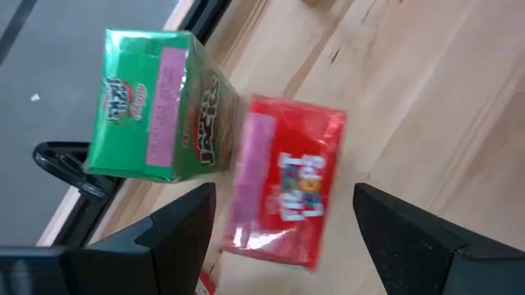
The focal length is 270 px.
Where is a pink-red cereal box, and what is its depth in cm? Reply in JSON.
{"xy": [282, 184], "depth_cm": 11.7}
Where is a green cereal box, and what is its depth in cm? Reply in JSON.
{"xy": [156, 106], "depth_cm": 12.1}
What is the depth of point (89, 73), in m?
1.198
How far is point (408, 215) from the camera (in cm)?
7.6
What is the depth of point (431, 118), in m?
0.221
